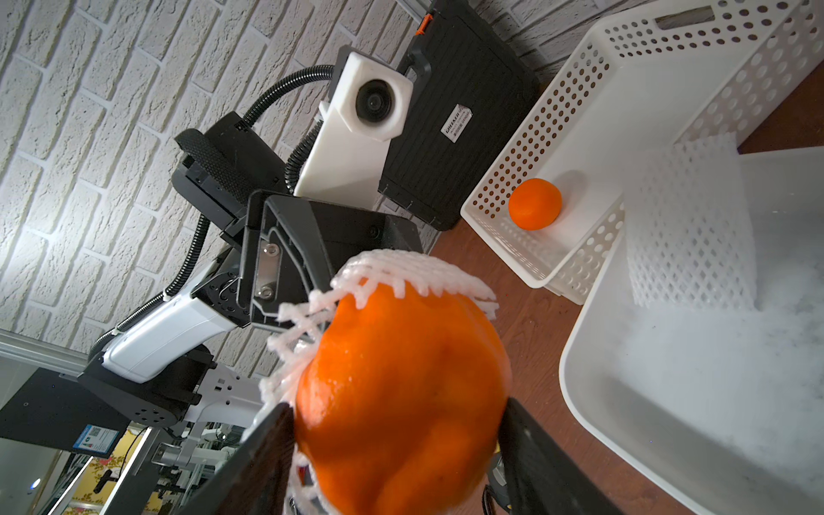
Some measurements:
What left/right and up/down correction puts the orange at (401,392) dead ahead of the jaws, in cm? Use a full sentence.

The alignment correction needed for the orange at (401,392) in the tool frame is 0.1 cm right and 2.2 cm up.

